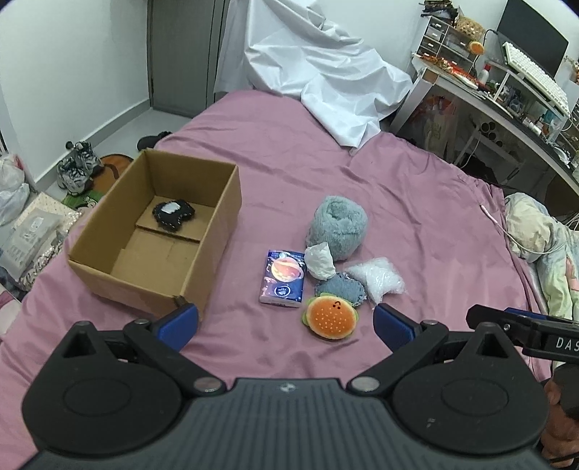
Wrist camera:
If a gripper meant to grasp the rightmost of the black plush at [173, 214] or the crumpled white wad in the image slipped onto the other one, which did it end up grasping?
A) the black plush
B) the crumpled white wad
A
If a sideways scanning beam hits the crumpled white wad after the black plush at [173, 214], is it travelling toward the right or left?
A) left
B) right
B
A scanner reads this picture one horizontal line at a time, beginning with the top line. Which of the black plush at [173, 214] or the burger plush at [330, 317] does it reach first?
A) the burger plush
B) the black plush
B
